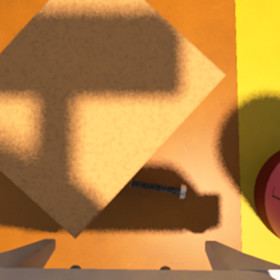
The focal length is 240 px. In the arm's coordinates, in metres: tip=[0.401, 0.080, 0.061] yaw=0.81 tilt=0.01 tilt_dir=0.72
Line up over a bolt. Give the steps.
Bolt: pixel (162, 188)
Going straight down, the gripper lands at: (131, 234)
Error right in the image ≈ 0.020 m
Error up in the image ≈ 0.031 m
Image right, in the arm's axes = (cos(yaw), sin(yaw)) = (cos(0.81), sin(0.81)) = (0.689, 0.724)
Image up, in the arm's axes = (-sin(yaw), cos(yaw)) = (-0.724, 0.689)
Move = error right · image right + error up · image up = 0.020 · (0.689, 0.724) + 0.031 · (-0.724, 0.689) = (-0.009, 0.036) m
Goal = tip + move = (0.401, 0.080) + (-0.009, 0.036) = (0.392, 0.116) m
Distance to move = √((-0.009)² + 0.036²) = 0.037 m
Already lined up (within 0.02 m)? 0.037 ≥ 0.02, so no
